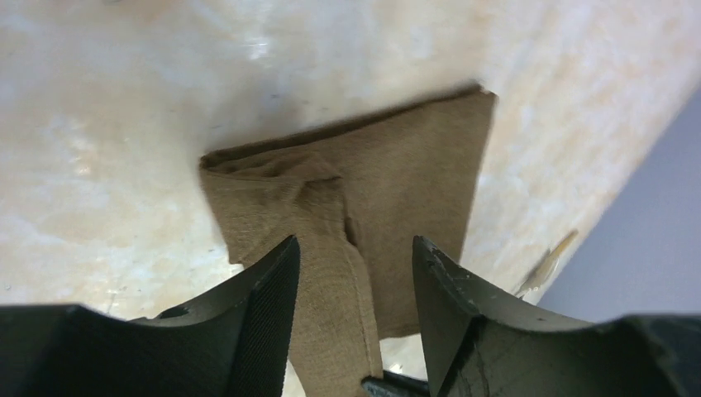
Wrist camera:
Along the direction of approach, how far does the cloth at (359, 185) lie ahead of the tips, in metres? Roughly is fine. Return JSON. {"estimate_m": 0.06}
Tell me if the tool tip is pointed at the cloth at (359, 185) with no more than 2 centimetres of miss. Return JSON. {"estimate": false}
